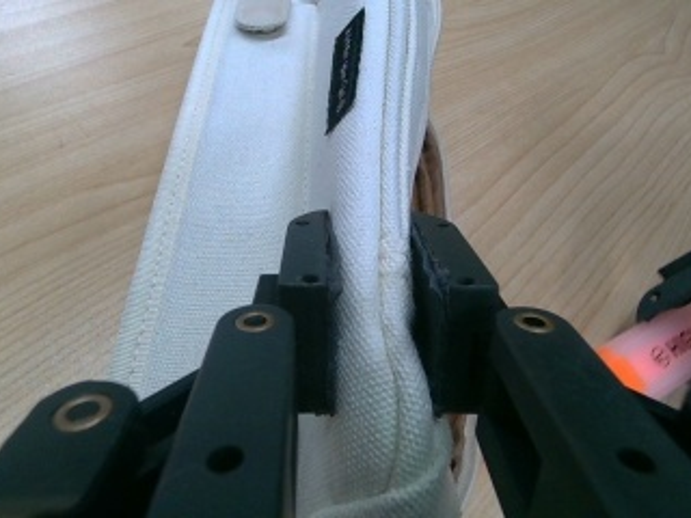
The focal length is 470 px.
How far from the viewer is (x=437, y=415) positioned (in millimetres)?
86

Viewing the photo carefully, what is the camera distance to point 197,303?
0.167 m

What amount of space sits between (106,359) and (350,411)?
105mm

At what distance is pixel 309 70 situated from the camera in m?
0.217

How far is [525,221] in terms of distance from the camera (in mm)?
230

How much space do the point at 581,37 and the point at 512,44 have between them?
2.54 inches

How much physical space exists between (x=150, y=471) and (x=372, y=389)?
0.040 metres

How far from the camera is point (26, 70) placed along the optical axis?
207 mm

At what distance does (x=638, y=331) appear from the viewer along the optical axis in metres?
0.181

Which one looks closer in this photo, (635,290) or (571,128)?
(635,290)

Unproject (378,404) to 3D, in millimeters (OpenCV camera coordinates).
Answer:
(6, 26, 85)

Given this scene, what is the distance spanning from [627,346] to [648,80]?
0.765ft

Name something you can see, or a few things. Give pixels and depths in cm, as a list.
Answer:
- highlighter (674,346): 17.6 cm

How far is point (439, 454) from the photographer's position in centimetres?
8.5

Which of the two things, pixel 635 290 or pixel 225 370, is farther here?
pixel 635 290

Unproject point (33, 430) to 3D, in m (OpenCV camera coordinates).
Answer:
(-0.037, 0.020, 0.055)

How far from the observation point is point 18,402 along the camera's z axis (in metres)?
0.143

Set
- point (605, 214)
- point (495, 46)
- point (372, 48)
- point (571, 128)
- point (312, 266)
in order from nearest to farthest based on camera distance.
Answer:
point (312, 266), point (372, 48), point (605, 214), point (571, 128), point (495, 46)
